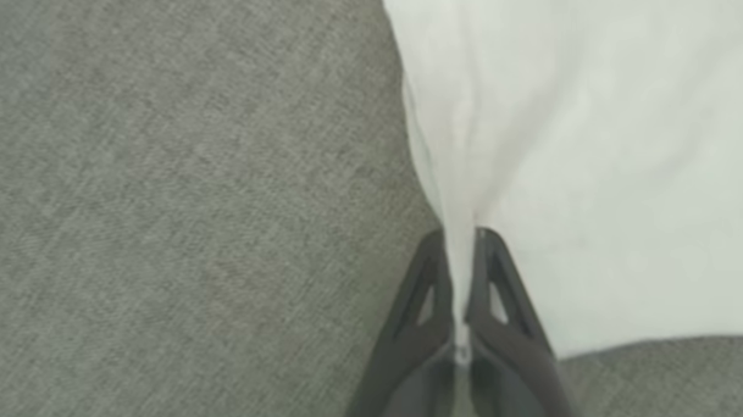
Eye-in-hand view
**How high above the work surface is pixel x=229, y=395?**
0.0 inches

